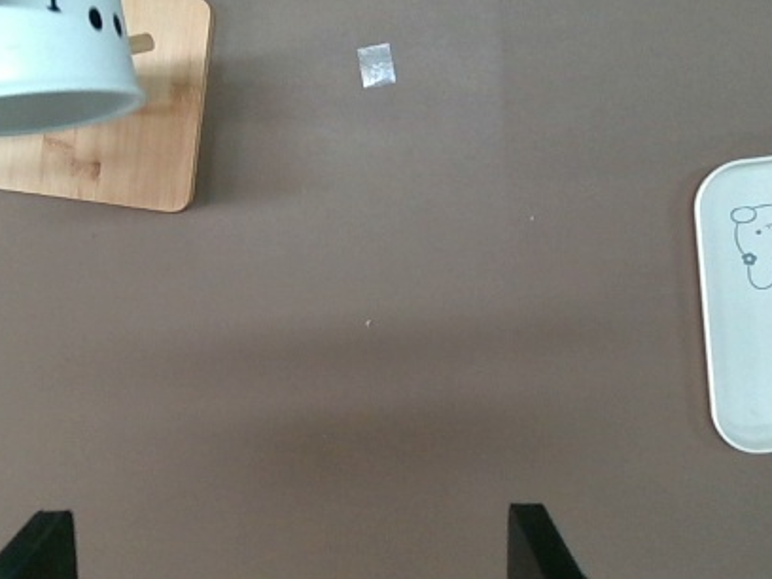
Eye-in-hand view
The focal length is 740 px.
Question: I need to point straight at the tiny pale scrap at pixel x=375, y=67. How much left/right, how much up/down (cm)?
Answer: Right: 3.4 centimeters and up: 16.1 centimeters

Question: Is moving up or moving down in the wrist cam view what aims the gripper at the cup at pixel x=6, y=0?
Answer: Up

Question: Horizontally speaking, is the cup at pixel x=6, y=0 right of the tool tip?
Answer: Nope

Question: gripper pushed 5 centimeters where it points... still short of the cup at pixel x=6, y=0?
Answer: Yep

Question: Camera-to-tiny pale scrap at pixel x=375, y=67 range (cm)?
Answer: 53.9 centimeters

